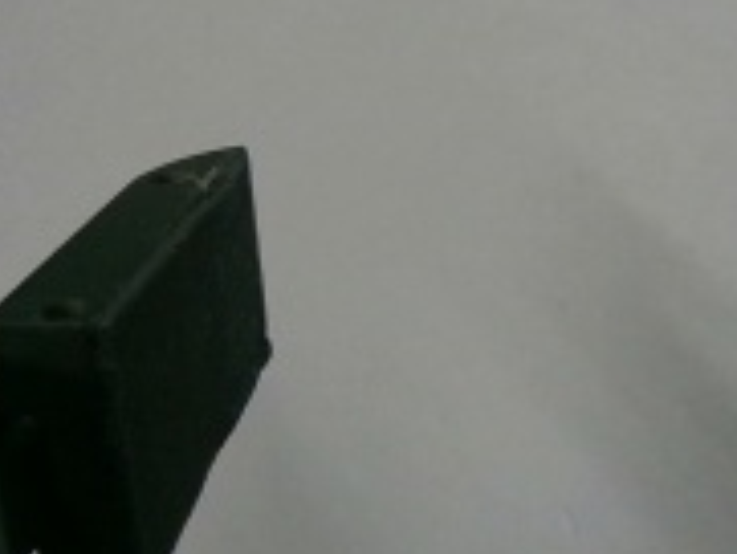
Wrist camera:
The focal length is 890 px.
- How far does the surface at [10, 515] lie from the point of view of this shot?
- 6.9 cm
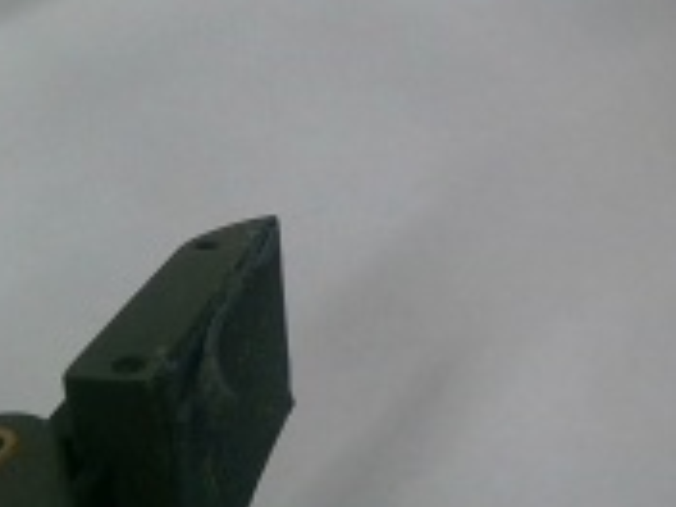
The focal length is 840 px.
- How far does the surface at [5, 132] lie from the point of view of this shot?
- 18.6 cm
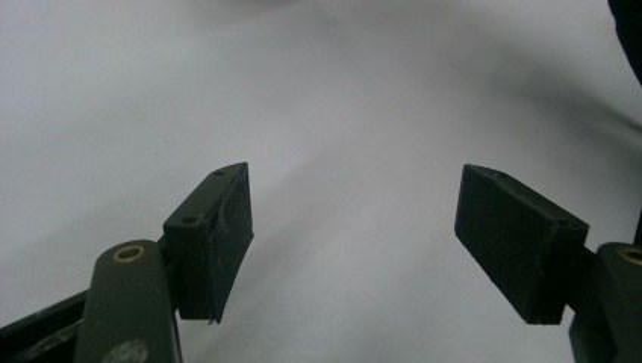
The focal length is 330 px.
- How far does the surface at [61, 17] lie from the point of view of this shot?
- 17.0 cm
